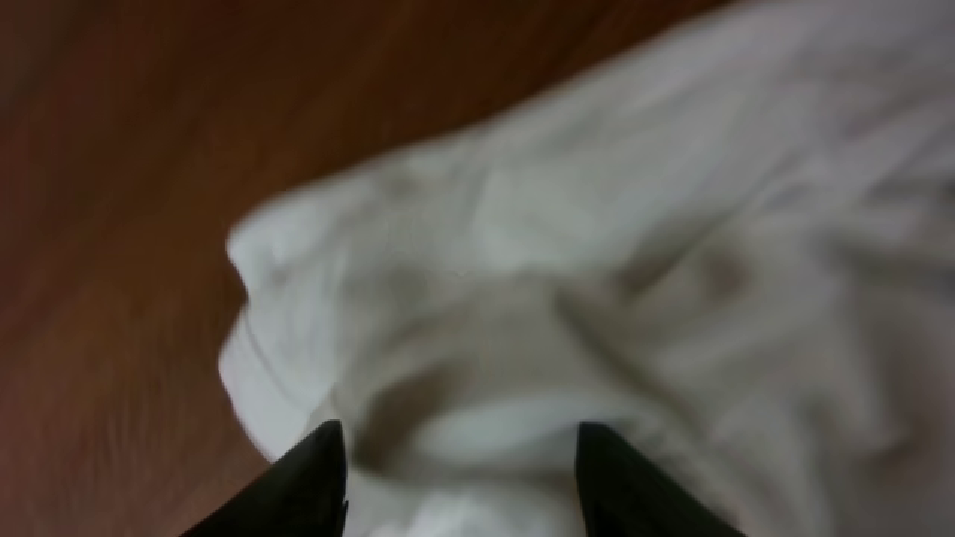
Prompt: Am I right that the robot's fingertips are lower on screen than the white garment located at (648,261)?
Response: yep

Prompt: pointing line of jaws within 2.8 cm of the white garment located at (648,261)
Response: nope

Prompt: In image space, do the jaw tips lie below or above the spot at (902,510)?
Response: above

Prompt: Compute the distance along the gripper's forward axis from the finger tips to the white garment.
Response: 4.6 cm

